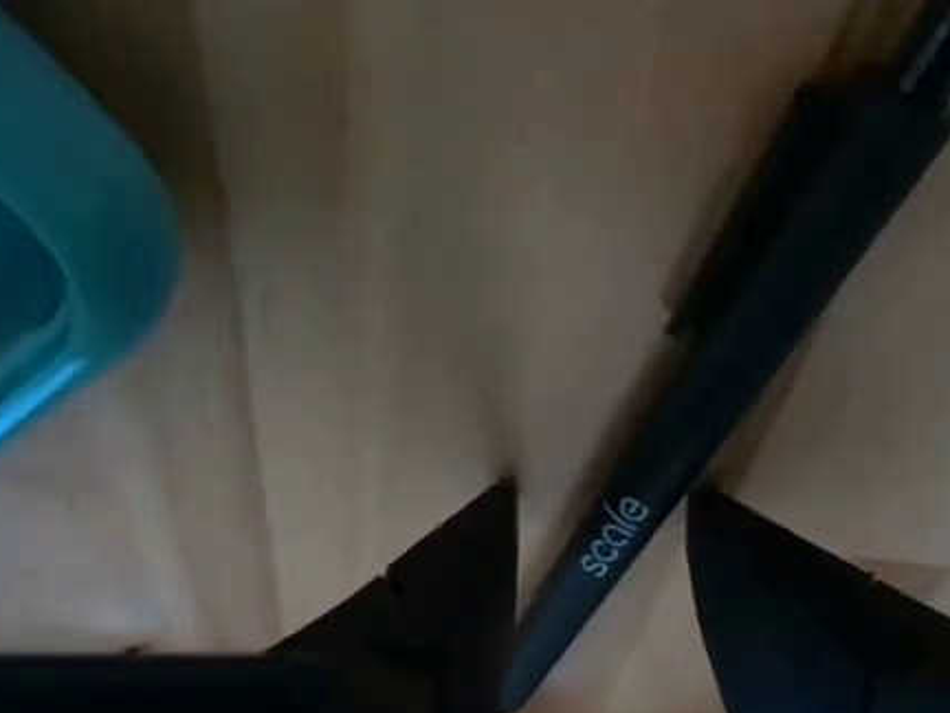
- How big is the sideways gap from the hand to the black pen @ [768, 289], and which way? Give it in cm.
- right by 1.3 cm
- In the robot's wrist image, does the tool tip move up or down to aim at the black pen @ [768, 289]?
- up
